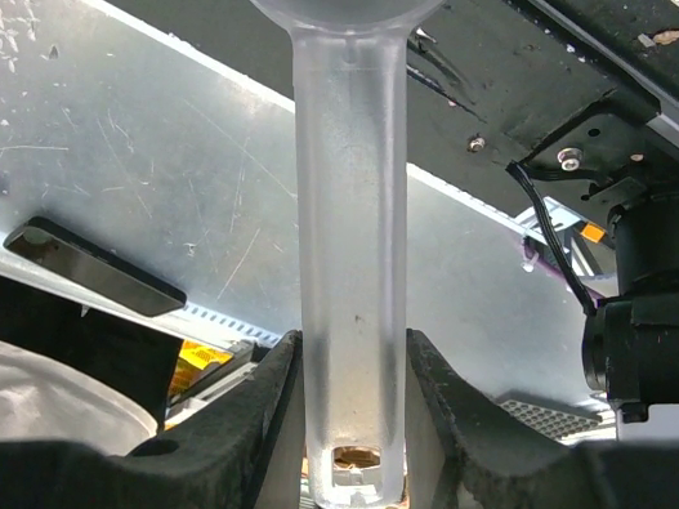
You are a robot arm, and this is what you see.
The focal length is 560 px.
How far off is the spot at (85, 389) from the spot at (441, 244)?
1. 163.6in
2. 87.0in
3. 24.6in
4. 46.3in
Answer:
3
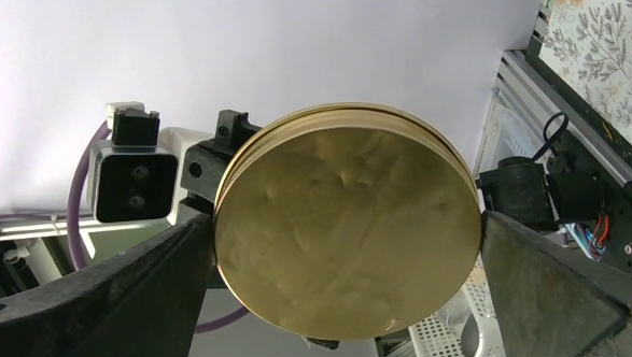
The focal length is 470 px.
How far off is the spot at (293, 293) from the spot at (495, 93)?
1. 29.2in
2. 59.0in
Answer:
1
